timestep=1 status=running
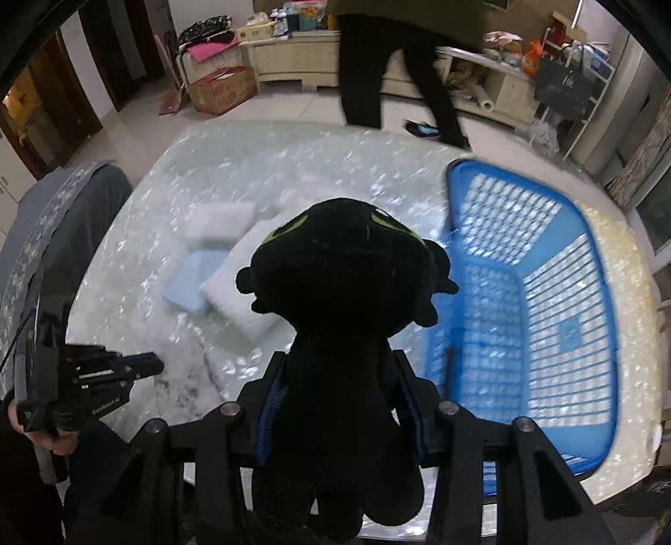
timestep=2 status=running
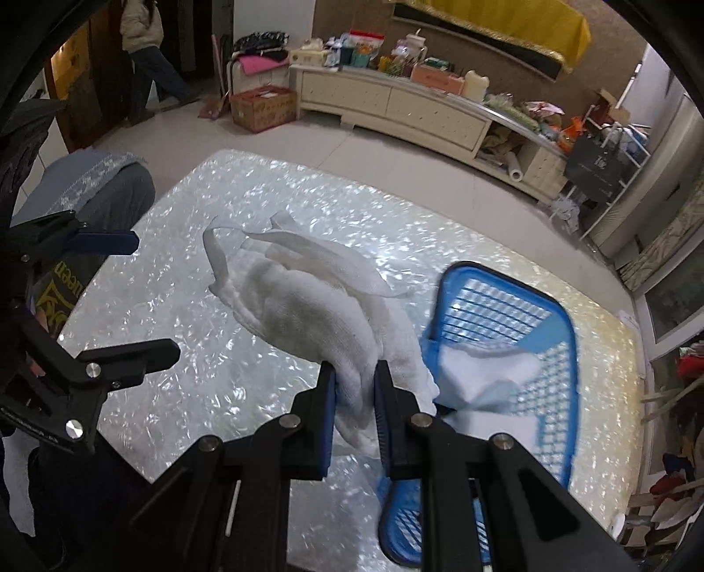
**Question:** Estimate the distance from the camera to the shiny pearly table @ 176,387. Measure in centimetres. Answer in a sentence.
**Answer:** It's 26.9 centimeters away.

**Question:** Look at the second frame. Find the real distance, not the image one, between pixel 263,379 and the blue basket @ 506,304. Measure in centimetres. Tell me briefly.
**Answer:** 28.9 centimeters or so.

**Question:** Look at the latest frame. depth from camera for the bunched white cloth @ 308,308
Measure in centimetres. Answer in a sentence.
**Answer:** The depth is 10.9 centimeters.

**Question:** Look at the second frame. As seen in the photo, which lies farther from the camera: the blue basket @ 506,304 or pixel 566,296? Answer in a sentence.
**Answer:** That's pixel 566,296.

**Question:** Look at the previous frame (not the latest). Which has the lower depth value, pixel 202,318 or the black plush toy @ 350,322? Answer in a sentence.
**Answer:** The black plush toy @ 350,322 is the nearer one.

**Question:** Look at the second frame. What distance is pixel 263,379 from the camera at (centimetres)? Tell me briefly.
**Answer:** Roughly 29.5 centimeters.

